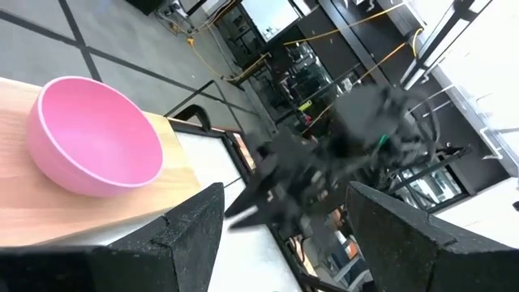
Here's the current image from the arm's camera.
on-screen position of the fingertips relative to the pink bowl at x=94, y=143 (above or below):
below
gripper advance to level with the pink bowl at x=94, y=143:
228 millimetres
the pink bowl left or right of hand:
left
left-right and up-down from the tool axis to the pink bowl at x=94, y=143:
left by 232 millimetres; down by 56 millimetres
